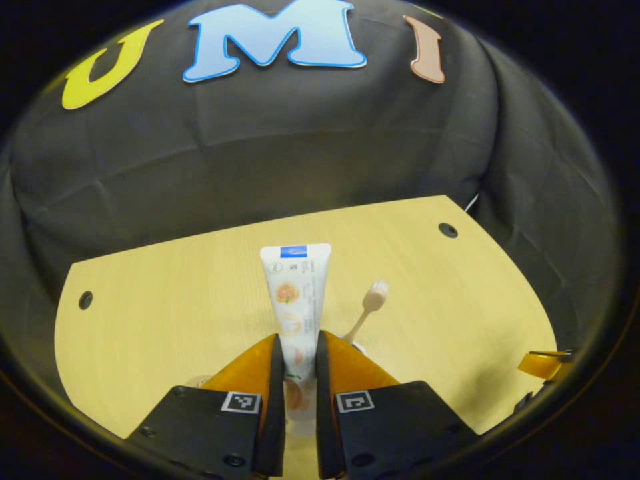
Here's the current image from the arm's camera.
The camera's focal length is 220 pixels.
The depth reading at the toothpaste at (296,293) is 0.112 meters.
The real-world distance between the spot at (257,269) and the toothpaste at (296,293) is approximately 0.274 meters.
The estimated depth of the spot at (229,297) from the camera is 0.318 meters.
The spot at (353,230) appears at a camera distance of 0.456 meters.
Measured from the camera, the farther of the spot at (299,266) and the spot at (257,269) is the spot at (257,269).
